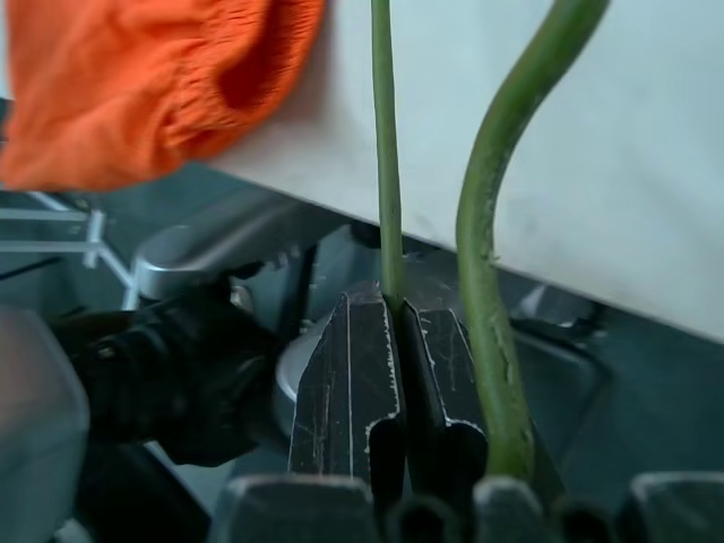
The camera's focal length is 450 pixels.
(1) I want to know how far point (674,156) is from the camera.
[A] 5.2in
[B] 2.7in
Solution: [A]
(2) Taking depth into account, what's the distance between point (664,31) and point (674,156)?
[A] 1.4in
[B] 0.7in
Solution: [A]
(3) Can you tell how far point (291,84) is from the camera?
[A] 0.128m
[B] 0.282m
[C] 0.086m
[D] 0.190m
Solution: [D]
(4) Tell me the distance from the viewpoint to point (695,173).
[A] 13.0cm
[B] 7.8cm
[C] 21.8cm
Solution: [A]
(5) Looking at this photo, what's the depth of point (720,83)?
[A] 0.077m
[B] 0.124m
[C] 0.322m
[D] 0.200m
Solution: [B]
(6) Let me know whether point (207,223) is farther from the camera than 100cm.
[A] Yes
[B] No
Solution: [B]
